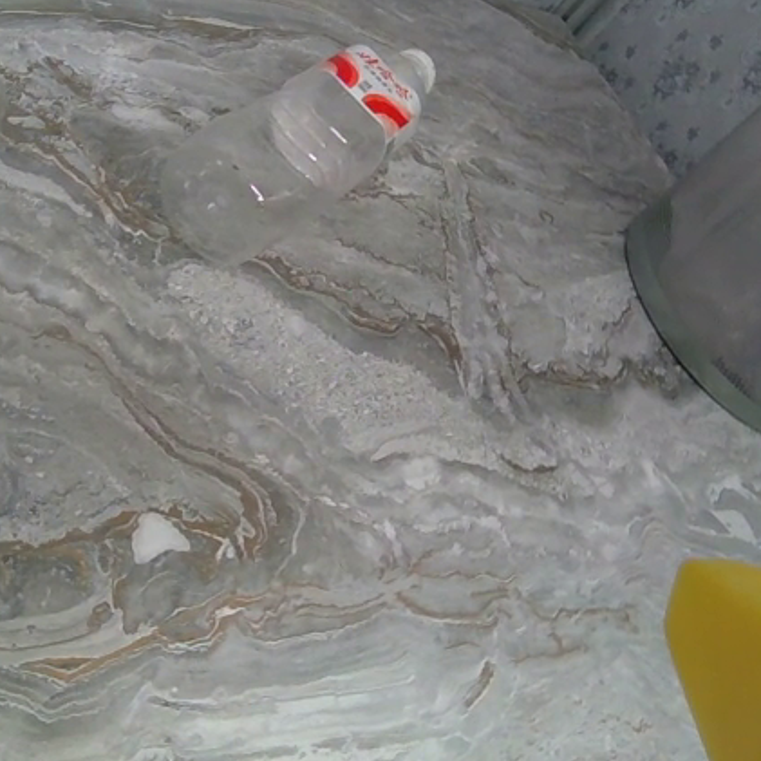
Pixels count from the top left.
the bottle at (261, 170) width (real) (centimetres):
5.6
